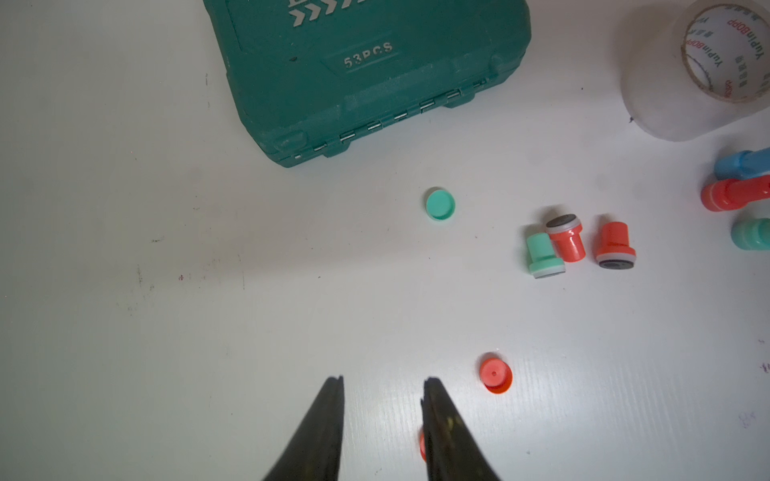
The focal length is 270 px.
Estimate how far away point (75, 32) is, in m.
0.273
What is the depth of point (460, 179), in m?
0.253
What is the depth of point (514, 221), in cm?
24.9
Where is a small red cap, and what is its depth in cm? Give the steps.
Location: (495, 374)
Edge pixels: (484, 384), (508, 366)
Span in pixels = √((508 - 484)² + (384 - 366)²) = 30 px
Real span ≈ 2.6 cm
Depth = focal length × real span / span in pixels = 270 × 2.6 / 30 = 23.4 cm
